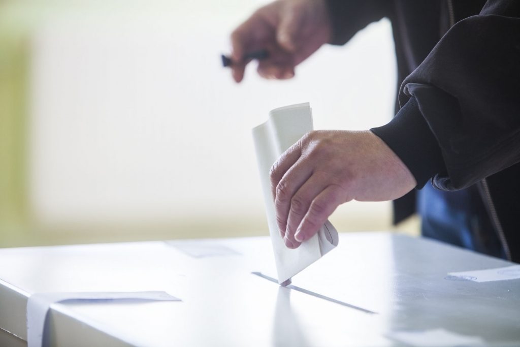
* **the ballot box slot near (x=315, y=294) depth value:** 81 centimeters
* **sensor-to-surface at (x=412, y=138) distance:** 79 centimeters
* **the jacket cuff near (x=413, y=143) depth:** 79 centimeters
